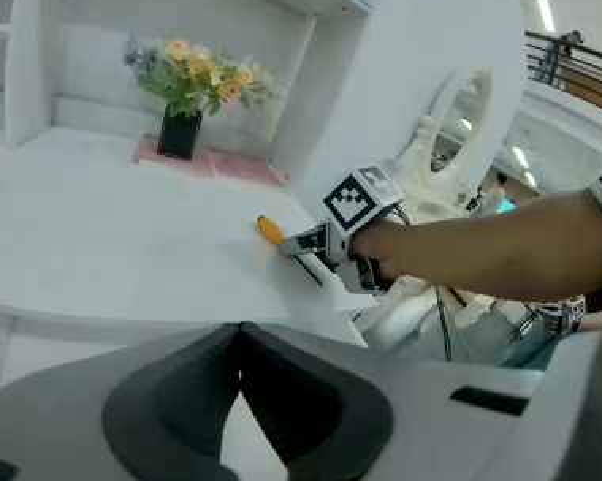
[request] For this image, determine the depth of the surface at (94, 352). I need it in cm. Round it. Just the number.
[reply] 24
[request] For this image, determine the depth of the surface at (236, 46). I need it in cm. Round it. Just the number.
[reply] 53
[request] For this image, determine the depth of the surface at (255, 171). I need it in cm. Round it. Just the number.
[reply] 67
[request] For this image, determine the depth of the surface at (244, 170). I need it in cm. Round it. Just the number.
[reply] 65
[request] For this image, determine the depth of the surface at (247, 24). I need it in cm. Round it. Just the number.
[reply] 51
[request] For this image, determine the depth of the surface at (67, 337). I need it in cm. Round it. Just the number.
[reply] 23
